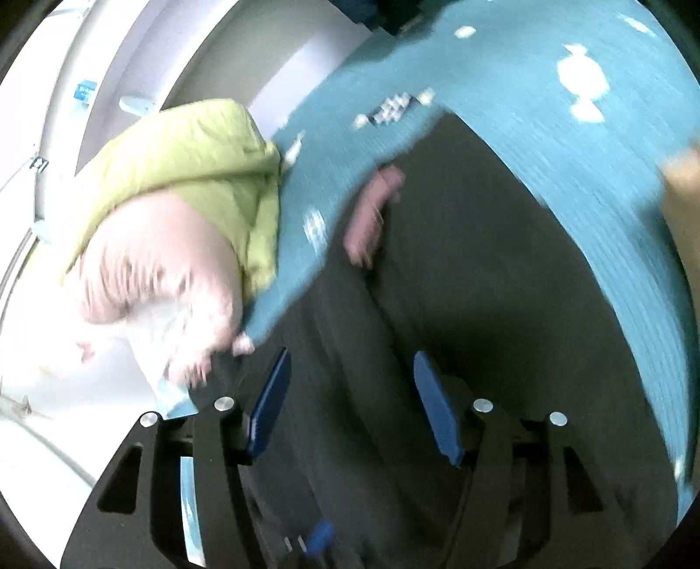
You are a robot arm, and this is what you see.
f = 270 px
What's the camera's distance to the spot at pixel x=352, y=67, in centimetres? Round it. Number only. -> 61
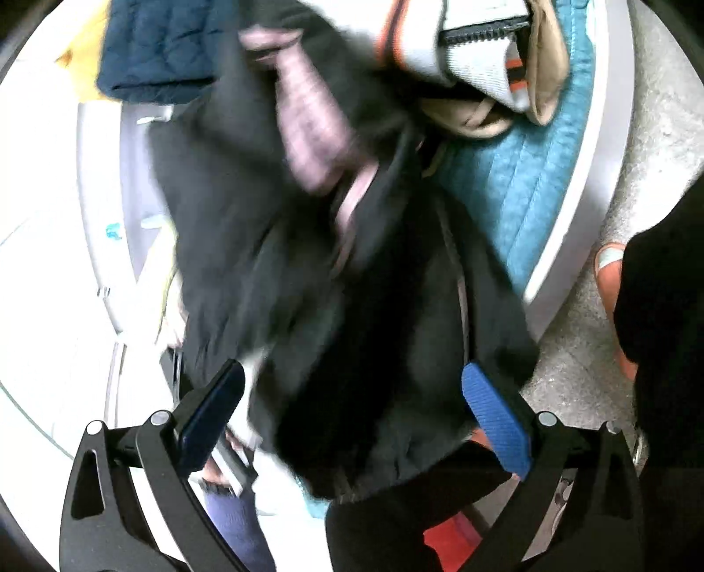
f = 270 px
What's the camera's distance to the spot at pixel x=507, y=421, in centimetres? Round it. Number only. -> 7
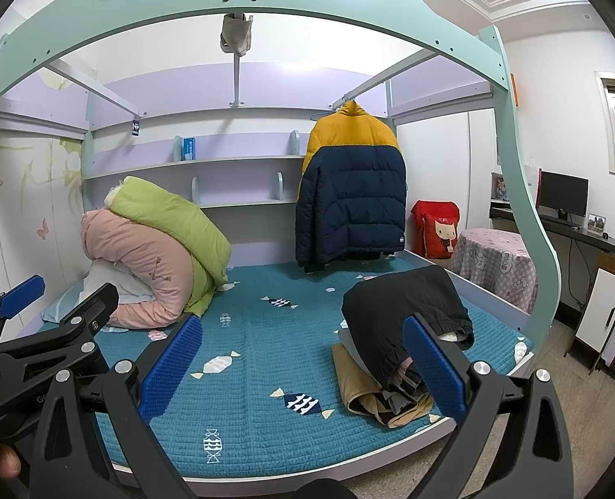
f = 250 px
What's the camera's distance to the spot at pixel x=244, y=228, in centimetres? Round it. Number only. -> 150
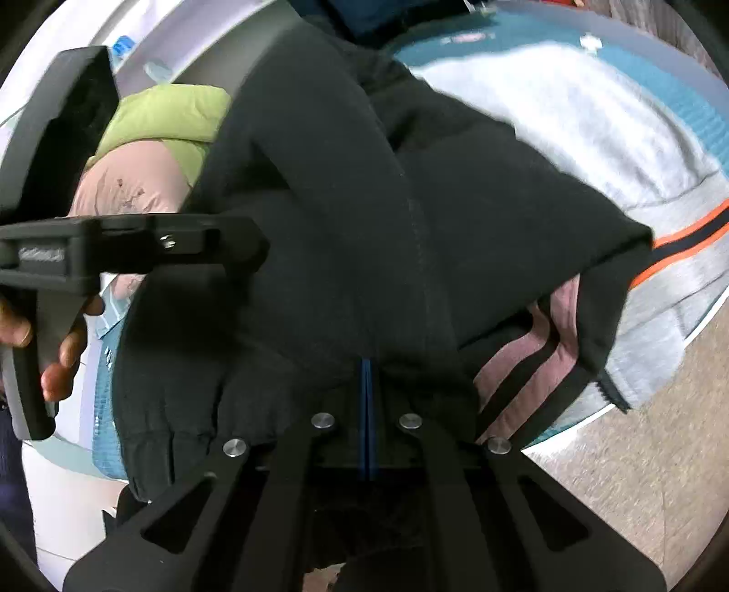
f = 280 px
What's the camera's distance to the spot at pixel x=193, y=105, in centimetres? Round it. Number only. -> 56
